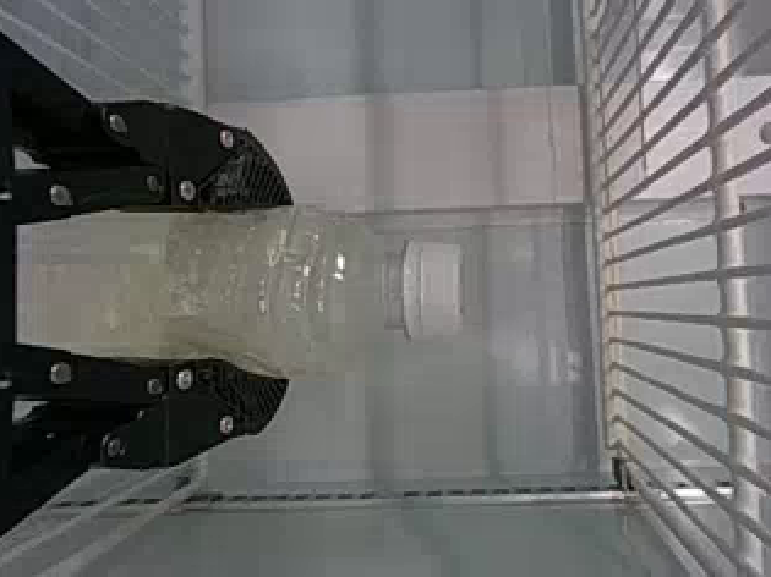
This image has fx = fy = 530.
Q1. Judging by the image, how wide do you think the white cap is? In metres, please.
A1. I'd estimate 0.017 m.

Q2. How long does the white cap measure from end to end? In metres, please.
A2. That's around 0.029 m.

Q3. Depth to the white cap, please. In metres, please.
A3. The depth is 0.162 m.

